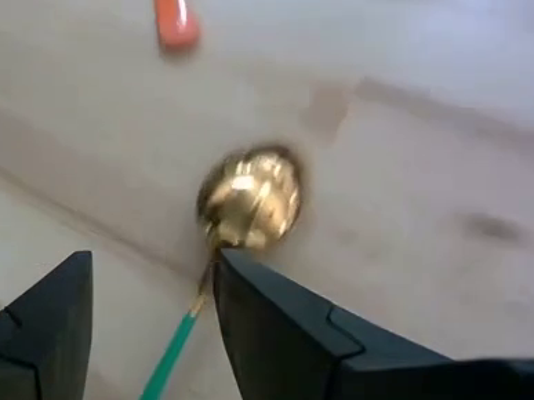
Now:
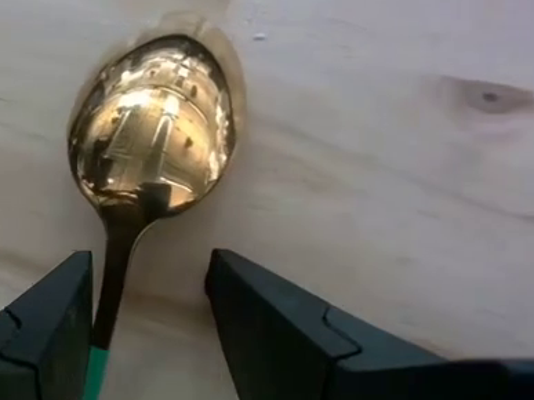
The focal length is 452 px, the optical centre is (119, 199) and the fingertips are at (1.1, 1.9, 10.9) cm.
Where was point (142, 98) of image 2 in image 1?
[248, 181]
